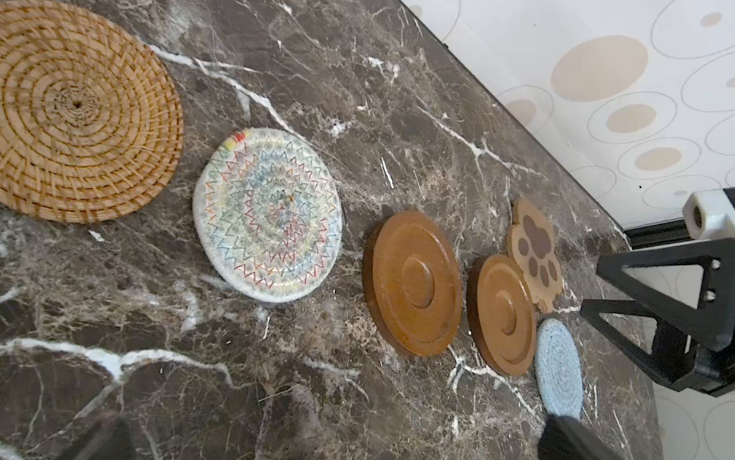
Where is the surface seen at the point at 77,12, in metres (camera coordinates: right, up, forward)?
(-0.150, 0.105, 0.198)

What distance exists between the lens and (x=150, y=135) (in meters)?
0.21

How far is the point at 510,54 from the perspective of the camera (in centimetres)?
52.8

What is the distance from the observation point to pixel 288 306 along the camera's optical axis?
26.0 centimetres

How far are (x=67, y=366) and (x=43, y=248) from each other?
50 millimetres

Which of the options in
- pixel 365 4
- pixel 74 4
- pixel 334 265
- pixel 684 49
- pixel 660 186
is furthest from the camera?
pixel 660 186

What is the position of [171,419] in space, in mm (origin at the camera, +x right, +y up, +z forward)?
(-97, -86, 201)

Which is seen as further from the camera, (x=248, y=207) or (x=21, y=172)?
(x=248, y=207)

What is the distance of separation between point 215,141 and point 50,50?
0.297ft

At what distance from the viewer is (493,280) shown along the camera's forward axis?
0.42m

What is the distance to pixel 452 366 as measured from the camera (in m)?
0.36

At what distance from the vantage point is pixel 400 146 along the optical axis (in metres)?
0.38

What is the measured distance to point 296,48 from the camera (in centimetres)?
30.9

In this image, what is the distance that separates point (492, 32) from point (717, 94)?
0.30 meters

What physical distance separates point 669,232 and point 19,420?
95.8 centimetres

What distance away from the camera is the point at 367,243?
32.0 cm

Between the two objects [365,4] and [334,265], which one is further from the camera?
[365,4]

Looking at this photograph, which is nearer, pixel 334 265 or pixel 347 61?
pixel 334 265

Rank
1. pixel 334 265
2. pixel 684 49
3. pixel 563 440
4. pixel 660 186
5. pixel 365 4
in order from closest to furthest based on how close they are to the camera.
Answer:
pixel 563 440, pixel 334 265, pixel 365 4, pixel 684 49, pixel 660 186

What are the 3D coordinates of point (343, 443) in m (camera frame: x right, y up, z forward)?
(-0.017, -0.126, 0.271)

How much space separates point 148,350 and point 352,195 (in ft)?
0.57

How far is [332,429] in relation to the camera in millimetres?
267

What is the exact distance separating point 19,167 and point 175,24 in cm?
12.1
